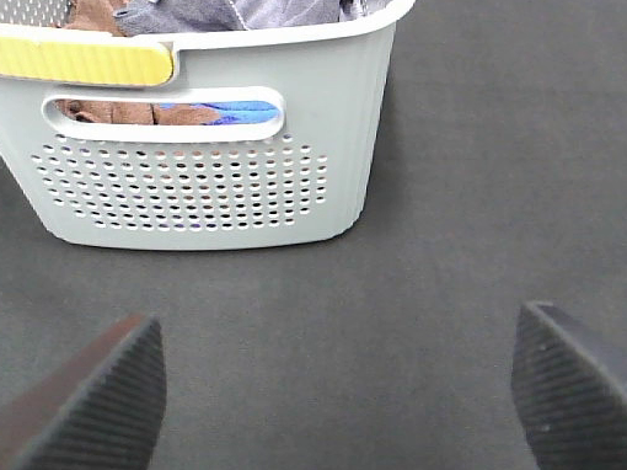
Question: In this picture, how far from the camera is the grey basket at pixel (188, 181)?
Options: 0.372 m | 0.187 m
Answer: 0.372 m

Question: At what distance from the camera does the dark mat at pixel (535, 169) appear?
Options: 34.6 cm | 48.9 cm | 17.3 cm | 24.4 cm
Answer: 48.9 cm

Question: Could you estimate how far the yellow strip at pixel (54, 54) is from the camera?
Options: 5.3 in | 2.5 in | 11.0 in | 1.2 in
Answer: 11.0 in

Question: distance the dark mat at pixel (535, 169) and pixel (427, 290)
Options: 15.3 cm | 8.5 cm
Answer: 15.3 cm

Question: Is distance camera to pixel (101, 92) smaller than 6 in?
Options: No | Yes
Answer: No

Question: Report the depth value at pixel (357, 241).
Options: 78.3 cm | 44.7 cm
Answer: 44.7 cm

